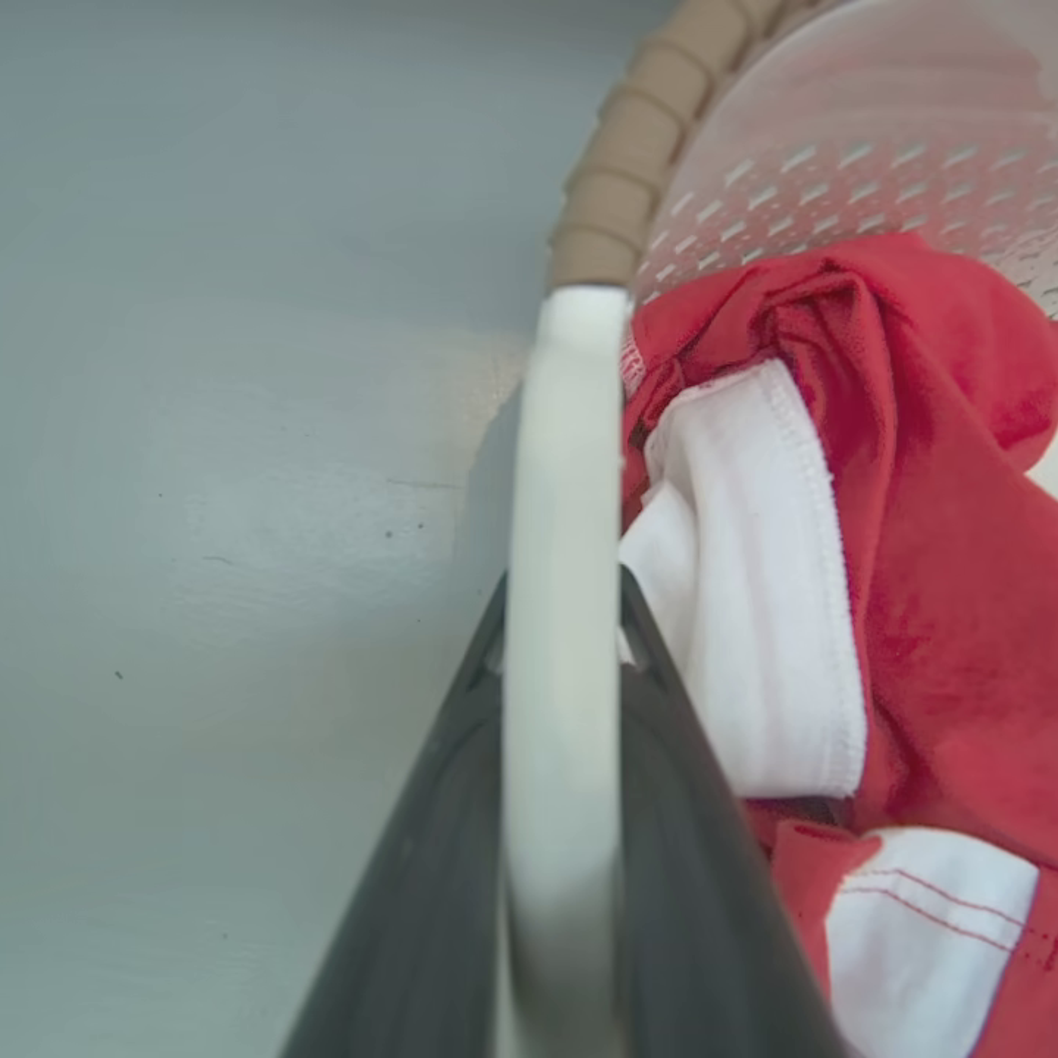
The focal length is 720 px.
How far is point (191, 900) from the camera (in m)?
0.222
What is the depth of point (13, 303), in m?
0.206
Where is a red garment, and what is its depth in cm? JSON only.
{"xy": [1038, 754], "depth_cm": 12.6}
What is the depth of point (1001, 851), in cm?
12.6
